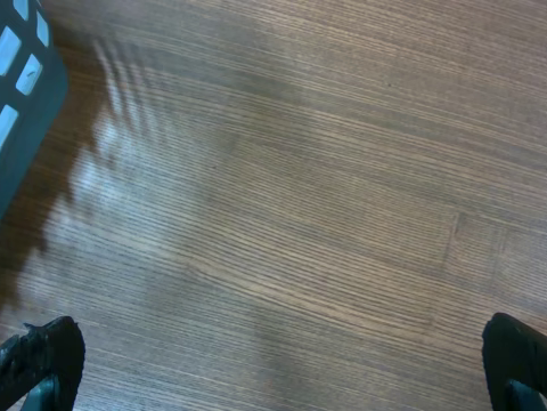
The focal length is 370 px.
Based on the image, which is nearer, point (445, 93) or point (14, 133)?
point (14, 133)

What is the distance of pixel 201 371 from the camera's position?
23.4cm

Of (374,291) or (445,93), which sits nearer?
(374,291)

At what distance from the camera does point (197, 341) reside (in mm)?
237

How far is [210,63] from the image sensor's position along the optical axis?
268mm

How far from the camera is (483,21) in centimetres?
28.0

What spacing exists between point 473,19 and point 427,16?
0.121 feet

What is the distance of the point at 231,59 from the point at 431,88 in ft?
0.487

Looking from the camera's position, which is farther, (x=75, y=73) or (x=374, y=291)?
(x=75, y=73)

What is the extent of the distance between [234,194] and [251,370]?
0.114 metres

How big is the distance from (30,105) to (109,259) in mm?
102

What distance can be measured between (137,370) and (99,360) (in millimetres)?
24

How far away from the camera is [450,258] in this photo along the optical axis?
0.249m

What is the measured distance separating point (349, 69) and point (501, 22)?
131 mm

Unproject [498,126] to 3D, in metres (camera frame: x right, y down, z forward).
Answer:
(0.167, -0.059, 0.266)

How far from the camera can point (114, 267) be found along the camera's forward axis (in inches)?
9.58

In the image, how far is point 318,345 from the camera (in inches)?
9.36

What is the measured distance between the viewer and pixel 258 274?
9.62 inches

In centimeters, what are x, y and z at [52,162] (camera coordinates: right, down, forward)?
(-14.7, -2.9, 25.4)

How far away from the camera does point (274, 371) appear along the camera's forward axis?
23.5 centimetres

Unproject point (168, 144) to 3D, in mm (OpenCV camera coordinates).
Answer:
(-72, -42, 258)
